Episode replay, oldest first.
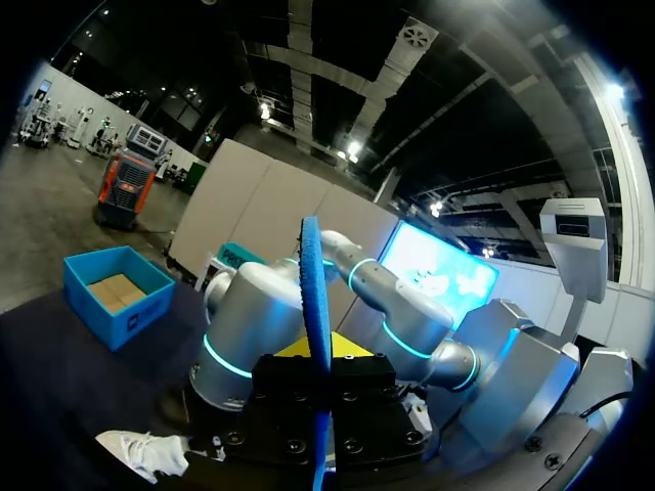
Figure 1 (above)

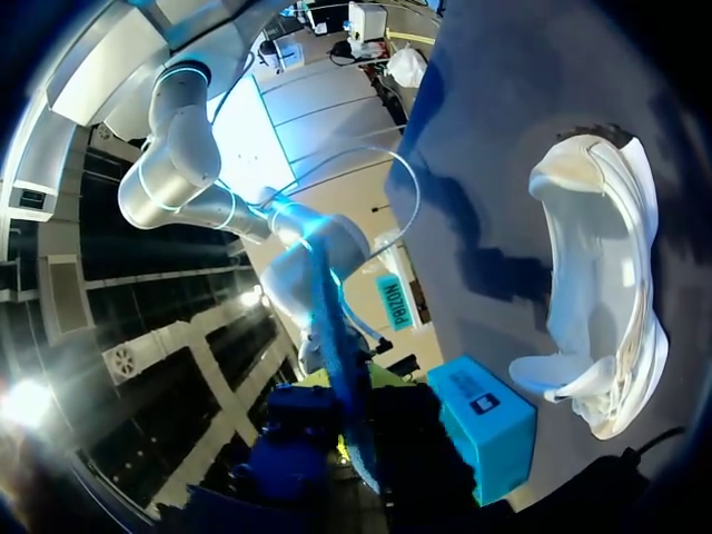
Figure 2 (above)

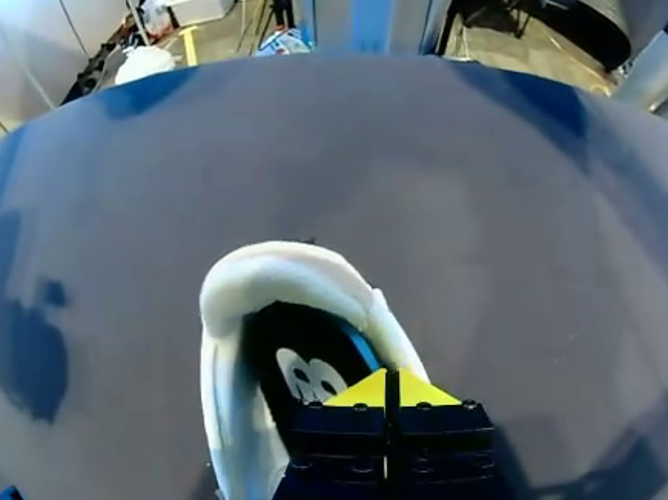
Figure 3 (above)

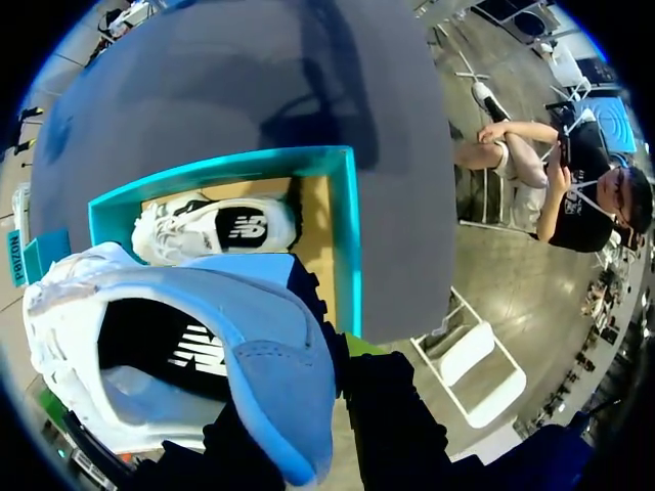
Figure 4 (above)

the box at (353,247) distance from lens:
0.21 metres.
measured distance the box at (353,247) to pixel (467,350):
1.16 metres.
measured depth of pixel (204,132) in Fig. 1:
5.74 metres.
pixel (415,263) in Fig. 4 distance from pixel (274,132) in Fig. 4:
0.33 metres.
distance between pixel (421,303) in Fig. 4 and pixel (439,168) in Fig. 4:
0.26 metres.
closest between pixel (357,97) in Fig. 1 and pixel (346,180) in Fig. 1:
Pixel (357,97) in Fig. 1.
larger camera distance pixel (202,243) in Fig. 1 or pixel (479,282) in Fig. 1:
Pixel (202,243) in Fig. 1.
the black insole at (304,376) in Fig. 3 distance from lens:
0.12 metres.
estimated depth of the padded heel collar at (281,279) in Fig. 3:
0.09 metres.
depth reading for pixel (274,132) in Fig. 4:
0.30 metres.
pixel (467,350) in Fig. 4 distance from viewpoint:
0.90 metres.
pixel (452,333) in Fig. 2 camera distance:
0.73 metres.
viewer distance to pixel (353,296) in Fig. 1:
2.21 metres.
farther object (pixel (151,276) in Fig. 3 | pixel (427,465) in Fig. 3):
Pixel (151,276) in Fig. 3.
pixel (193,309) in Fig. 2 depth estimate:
4.03 metres.
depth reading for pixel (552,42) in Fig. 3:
1.49 metres.
